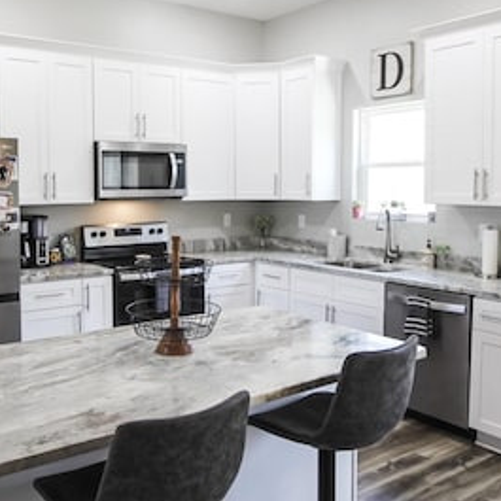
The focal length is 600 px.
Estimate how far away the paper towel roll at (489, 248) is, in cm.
381.6
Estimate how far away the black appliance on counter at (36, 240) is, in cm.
435.5
